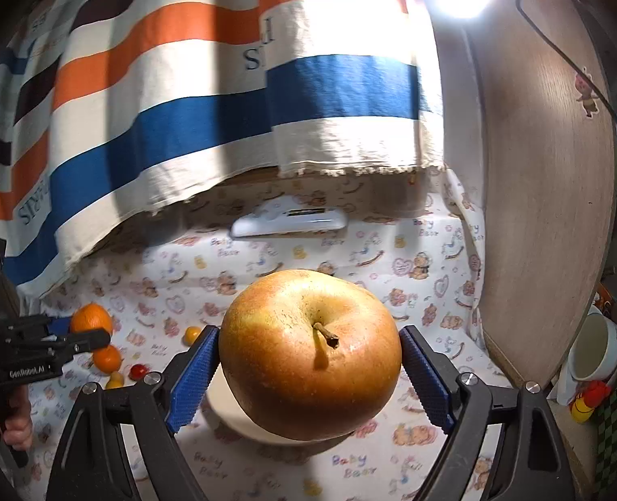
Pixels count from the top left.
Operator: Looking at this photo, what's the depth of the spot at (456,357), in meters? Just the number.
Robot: 0.277
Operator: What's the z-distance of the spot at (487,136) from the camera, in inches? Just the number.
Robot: 9.8
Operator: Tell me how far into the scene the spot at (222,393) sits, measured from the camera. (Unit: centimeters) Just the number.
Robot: 22.6
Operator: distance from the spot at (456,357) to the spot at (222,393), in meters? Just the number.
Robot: 0.305
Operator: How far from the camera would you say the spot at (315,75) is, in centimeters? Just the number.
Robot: 18.2
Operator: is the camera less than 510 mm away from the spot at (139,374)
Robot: yes
